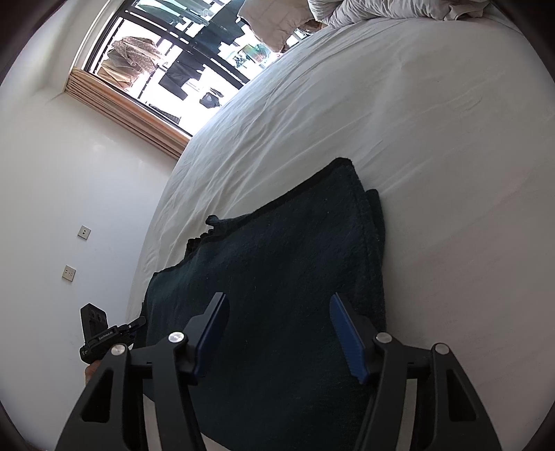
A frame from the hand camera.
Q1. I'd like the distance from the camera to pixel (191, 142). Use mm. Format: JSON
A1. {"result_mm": 1087}

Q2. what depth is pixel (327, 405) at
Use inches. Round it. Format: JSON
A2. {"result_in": 4}

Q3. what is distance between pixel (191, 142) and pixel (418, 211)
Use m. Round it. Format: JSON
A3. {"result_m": 1.26}

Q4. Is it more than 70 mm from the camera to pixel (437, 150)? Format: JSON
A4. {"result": true}

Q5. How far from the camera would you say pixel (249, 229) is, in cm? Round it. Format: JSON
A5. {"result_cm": 25}

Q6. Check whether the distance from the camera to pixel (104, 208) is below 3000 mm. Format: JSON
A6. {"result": true}

